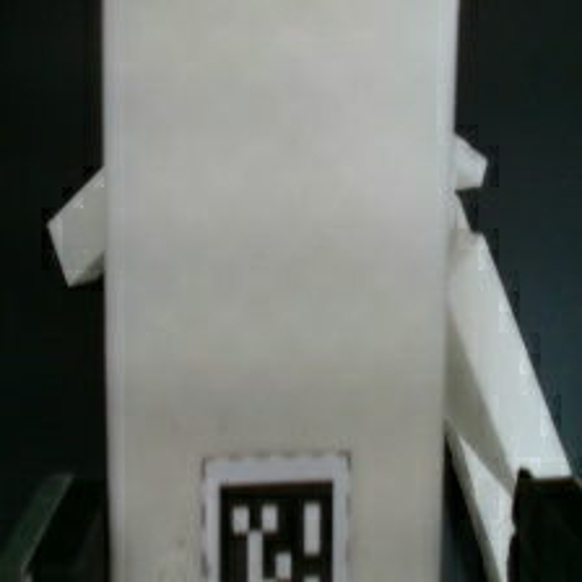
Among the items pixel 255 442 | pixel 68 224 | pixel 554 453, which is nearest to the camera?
pixel 255 442

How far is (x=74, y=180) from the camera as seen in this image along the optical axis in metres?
0.231

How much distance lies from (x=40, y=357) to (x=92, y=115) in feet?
0.273

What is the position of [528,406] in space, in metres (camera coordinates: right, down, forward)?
(0.060, 0.017, 0.106)

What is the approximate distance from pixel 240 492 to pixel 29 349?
0.211 m

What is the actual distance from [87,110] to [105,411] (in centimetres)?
9.6

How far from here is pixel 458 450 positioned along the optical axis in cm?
22.2

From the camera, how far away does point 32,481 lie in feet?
0.785

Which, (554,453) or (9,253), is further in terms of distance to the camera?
(9,253)

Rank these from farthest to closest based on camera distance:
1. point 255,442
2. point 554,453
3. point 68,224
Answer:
point 68,224 → point 554,453 → point 255,442

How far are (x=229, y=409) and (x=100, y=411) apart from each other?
0.191 m

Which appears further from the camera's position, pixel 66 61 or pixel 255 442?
pixel 66 61

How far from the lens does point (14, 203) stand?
0.231m

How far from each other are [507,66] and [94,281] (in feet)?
0.796

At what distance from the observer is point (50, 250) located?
0.233 m

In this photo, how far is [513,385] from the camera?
105 millimetres

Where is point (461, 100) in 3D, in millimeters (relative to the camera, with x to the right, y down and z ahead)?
(93, -59, 231)

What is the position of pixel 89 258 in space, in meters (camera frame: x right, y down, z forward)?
(-0.101, -0.008, 0.203)

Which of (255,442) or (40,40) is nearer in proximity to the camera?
(255,442)

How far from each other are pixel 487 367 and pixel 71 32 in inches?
9.02

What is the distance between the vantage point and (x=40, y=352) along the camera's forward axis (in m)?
0.236

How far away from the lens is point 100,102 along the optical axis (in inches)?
9.02

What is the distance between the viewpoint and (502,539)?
211 mm
